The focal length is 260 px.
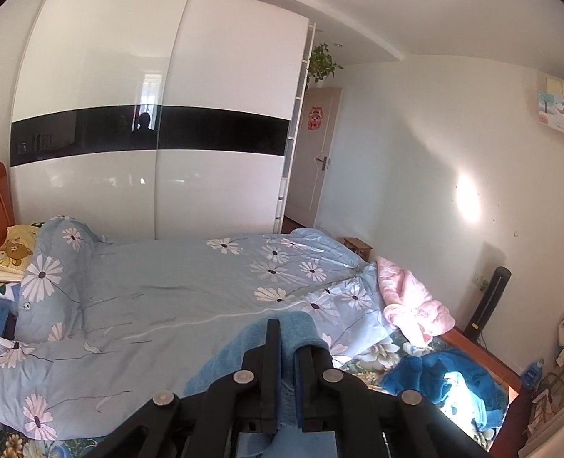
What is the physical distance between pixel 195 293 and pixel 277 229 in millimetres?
1253

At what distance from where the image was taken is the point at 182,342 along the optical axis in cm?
70.1

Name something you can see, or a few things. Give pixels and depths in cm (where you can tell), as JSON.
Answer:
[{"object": "pink blanket", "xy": [413, 303]}, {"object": "light blue daisy quilt", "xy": [167, 291], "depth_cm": 94.3}, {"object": "dark blue cloth", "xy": [429, 378], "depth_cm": 63.9}]

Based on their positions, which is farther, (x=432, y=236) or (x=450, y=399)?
(x=432, y=236)

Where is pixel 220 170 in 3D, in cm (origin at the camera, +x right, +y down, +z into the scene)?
(-42.7, -41.6, 172.5)

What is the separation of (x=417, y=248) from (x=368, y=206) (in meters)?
0.705

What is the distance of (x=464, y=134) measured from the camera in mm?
1661

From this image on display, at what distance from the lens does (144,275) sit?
1.012m

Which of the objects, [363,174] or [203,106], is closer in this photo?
[203,106]

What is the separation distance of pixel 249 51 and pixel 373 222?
2.003m

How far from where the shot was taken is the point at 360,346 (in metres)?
0.829

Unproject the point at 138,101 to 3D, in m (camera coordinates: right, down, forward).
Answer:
(-0.864, -0.811, 1.246)

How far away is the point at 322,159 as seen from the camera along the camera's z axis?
3131 millimetres

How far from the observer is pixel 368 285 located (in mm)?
1149

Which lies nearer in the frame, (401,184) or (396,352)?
(396,352)

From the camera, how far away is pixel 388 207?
242.1 centimetres

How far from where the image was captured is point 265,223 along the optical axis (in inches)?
81.76

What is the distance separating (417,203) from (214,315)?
204.7 cm
